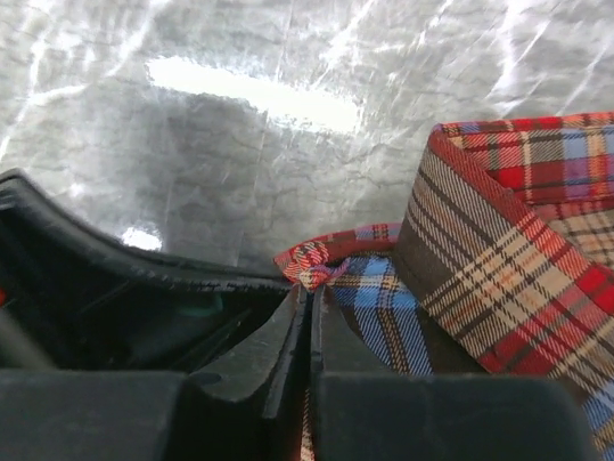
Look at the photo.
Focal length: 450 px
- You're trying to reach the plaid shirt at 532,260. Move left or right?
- Right
